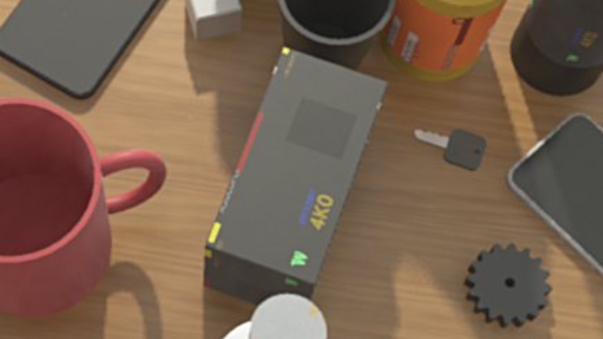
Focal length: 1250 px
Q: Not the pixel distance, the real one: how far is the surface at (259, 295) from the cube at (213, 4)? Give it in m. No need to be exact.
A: Approximately 0.18 meters.
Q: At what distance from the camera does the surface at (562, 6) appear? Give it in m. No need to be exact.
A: Approximately 0.72 meters.
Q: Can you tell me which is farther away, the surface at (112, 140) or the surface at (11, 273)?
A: The surface at (112, 140).
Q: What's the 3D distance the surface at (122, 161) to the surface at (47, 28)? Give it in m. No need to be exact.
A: Approximately 0.16 meters.
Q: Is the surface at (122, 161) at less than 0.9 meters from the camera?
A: Yes.
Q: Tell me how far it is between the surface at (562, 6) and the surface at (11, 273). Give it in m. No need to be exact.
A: Approximately 0.34 meters.
